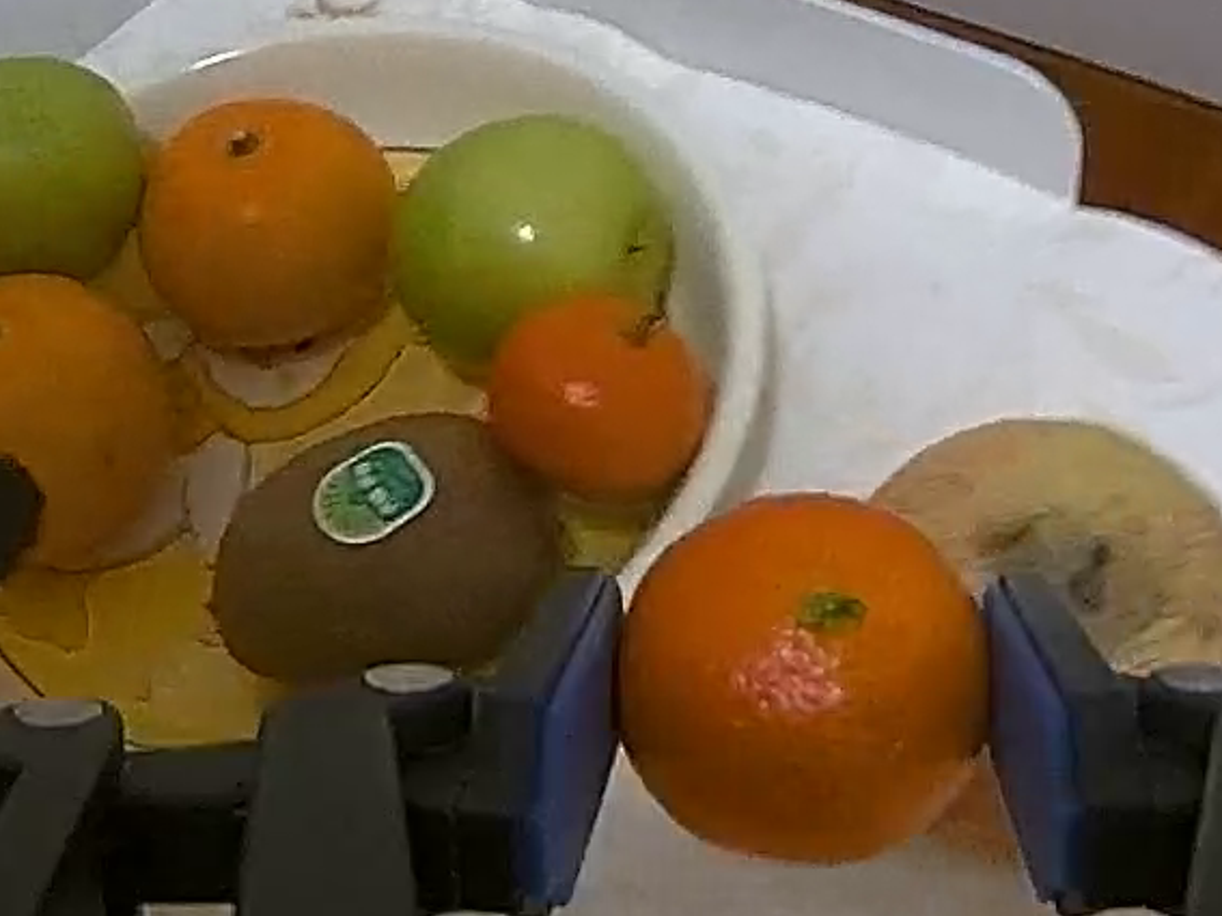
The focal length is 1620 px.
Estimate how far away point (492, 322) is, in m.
0.306
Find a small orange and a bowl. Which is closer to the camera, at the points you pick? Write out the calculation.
Small orange: pixel (800, 658), depth ≈ 12.5 cm
Bowl: pixel (406, 85), depth ≈ 37.9 cm
Compare the depths: 12.5 < 37.9
Closer: small orange
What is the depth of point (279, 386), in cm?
33.7
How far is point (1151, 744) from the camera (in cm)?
10.1
